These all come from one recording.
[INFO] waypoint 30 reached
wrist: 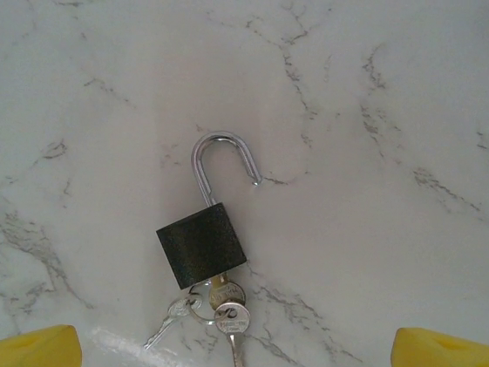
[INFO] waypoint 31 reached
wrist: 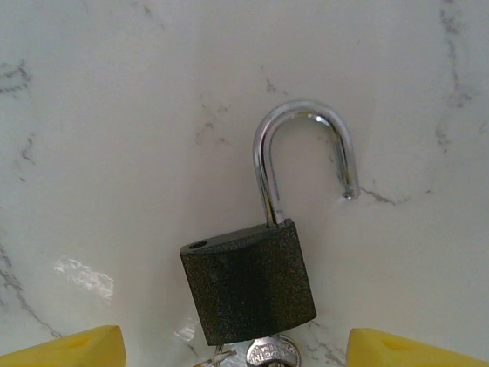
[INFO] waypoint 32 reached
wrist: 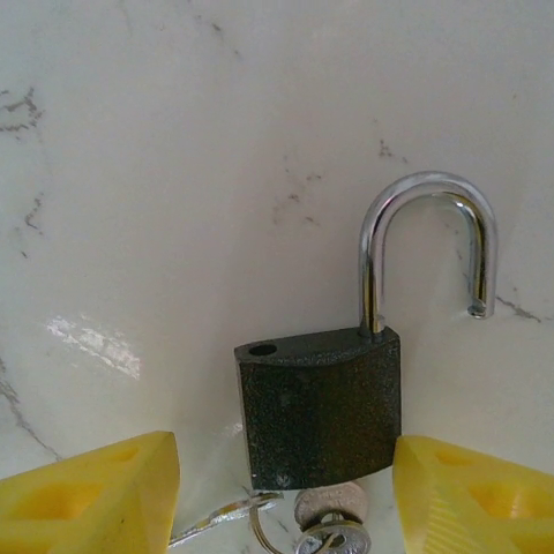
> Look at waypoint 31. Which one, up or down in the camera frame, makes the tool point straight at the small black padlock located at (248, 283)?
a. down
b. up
b. up
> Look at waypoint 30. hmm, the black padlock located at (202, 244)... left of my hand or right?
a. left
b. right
a. left
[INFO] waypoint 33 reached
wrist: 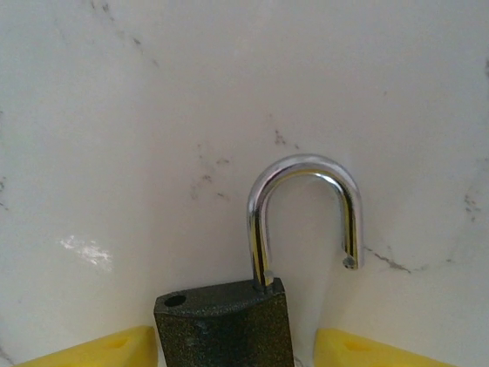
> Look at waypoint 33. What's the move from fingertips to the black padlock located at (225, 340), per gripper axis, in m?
Left 0.002 m, up 0.010 m, back 0.008 m
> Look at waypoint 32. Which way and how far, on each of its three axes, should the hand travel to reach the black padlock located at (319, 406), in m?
Right 0.006 m, up 0.014 m, back 0.002 m
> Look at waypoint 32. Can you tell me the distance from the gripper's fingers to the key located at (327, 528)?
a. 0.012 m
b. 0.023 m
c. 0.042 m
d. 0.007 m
b. 0.023 m
